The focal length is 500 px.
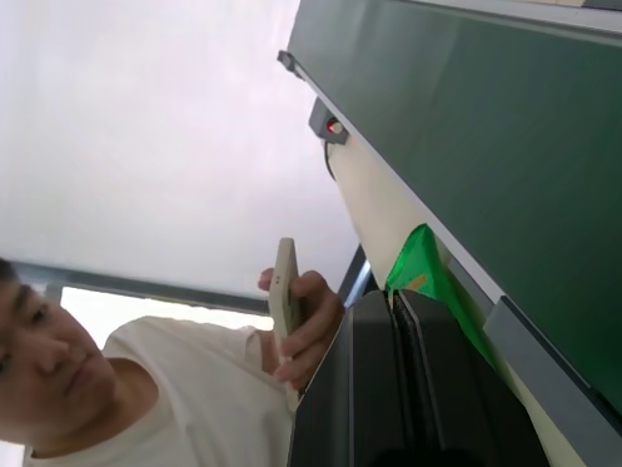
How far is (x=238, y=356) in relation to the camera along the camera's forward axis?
75.0cm

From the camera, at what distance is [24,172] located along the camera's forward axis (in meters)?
0.888

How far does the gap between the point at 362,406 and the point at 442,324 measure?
0.067ft

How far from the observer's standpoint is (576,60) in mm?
145

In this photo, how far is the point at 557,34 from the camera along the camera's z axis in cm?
15.6

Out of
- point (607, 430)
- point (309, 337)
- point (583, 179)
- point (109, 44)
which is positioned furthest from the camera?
point (109, 44)

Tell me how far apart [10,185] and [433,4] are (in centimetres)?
87.4

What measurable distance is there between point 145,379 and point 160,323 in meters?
0.120

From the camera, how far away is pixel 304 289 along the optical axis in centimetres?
46.4

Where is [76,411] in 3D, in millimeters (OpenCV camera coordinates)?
(-250, 191, 529)

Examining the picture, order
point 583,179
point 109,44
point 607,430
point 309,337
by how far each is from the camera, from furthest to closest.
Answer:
1. point 109,44
2. point 309,337
3. point 583,179
4. point 607,430

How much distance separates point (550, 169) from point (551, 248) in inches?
0.99

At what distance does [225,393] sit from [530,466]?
26.09 inches

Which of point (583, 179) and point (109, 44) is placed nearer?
point (583, 179)

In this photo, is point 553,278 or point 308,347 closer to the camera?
point 553,278

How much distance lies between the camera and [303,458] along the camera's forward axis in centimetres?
6.0

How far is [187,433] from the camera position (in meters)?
0.603

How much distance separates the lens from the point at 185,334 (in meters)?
0.751

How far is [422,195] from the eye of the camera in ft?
0.708

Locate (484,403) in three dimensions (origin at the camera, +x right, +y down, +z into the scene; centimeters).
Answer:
(2.3, 2.3, 6.2)

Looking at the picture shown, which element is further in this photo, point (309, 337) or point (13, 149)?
point (13, 149)

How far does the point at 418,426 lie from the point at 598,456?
7.2 cm

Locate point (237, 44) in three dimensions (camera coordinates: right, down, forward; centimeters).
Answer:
(-12.1, -31.1, 83.5)
